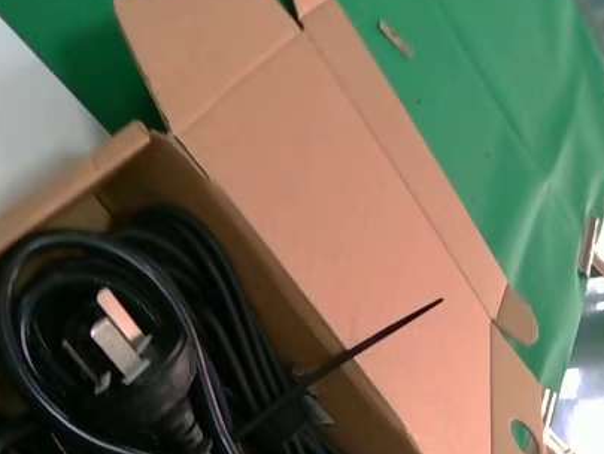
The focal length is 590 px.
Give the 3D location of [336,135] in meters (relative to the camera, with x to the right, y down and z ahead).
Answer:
(0.018, -0.048, 0.310)

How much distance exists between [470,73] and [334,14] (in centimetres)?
16.0

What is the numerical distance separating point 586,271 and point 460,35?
25.1 centimetres

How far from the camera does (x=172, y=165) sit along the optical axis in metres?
0.200

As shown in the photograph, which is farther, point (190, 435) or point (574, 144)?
point (574, 144)

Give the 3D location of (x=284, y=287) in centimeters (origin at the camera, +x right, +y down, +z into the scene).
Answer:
(-0.7, 2.2, 21.4)

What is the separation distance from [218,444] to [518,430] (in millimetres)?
224

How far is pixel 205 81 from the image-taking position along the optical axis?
0.749ft

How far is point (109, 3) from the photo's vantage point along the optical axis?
0.262 metres

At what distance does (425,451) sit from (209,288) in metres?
0.119

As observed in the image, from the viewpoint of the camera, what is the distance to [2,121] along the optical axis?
8.32 inches

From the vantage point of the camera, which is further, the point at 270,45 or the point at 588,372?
the point at 588,372

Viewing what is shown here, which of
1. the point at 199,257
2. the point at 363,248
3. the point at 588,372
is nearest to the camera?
the point at 199,257

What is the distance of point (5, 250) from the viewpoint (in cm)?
16.2

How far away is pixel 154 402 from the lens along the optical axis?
0.171 m

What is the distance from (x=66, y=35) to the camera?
24.3cm

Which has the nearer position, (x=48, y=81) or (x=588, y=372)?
(x=48, y=81)

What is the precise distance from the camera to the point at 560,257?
20.38 inches

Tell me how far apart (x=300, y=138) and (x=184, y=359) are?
0.129 meters

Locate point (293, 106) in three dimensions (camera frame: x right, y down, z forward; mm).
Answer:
(-4, -56, 282)

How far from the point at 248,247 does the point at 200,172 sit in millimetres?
31

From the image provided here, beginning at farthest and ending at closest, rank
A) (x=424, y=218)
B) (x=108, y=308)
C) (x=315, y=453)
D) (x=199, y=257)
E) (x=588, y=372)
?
(x=588, y=372) > (x=424, y=218) > (x=315, y=453) > (x=199, y=257) > (x=108, y=308)

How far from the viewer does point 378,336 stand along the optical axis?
252 millimetres
